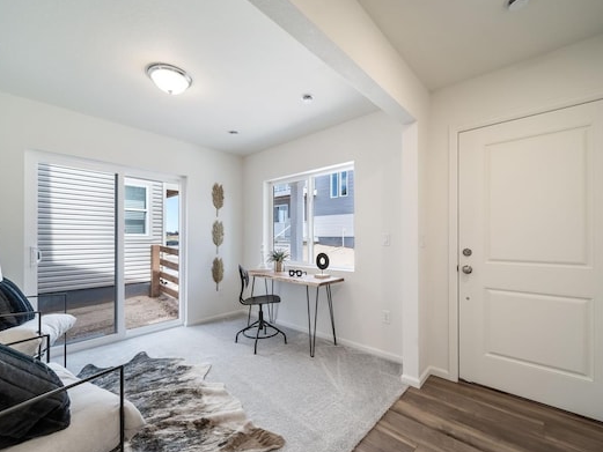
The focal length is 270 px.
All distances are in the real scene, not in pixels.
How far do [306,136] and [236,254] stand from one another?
212 cm

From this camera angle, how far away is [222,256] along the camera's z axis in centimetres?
412

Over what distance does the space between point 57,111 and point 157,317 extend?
261cm

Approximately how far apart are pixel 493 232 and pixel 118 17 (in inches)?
116

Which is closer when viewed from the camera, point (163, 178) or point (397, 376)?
point (397, 376)

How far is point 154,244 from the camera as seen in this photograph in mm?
3625

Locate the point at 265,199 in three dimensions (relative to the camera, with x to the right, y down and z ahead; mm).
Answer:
(-532, -393, 4059)

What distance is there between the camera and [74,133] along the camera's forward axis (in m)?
2.88

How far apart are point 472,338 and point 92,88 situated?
3895 mm

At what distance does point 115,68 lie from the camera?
2131mm

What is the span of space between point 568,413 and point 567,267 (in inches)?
39.1

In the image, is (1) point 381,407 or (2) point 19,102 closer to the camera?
(1) point 381,407

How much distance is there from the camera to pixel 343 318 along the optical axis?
3.01 m

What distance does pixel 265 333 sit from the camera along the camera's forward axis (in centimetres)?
338

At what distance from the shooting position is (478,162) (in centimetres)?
214

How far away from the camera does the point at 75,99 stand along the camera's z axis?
2.64 meters

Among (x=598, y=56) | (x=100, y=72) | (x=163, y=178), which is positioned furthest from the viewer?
(x=163, y=178)

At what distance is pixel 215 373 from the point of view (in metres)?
2.36

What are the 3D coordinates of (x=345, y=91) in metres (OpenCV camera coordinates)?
(0.40, -1.20, 2.41)

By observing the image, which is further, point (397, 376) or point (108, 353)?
point (108, 353)

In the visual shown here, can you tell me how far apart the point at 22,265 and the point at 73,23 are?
2.26 m

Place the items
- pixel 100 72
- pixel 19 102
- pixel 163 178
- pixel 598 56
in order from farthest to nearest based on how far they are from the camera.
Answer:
pixel 163 178
pixel 19 102
pixel 100 72
pixel 598 56

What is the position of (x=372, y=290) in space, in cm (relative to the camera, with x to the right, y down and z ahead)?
(75, 69, 279)
